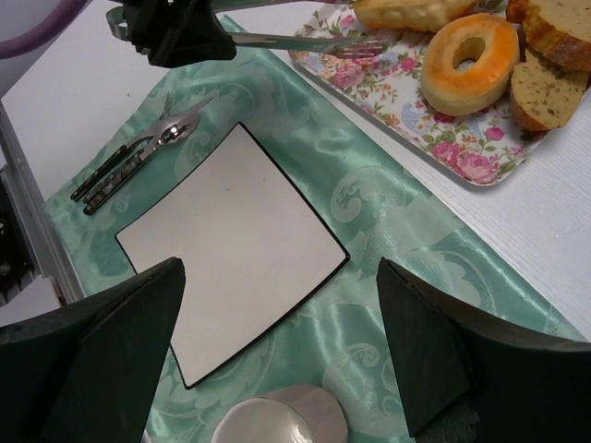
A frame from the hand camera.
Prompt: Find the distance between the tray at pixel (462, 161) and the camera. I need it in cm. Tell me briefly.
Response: Approximately 34.7 cm.

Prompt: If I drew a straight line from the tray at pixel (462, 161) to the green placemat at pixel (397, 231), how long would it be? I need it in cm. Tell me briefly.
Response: Just about 9.2 cm.

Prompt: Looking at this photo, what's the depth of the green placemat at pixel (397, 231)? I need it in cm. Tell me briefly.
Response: Roughly 34.6 cm.

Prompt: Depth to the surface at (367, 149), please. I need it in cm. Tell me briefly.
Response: 37.7 cm, roughly.

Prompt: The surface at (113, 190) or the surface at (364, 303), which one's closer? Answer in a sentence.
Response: That's the surface at (364, 303).

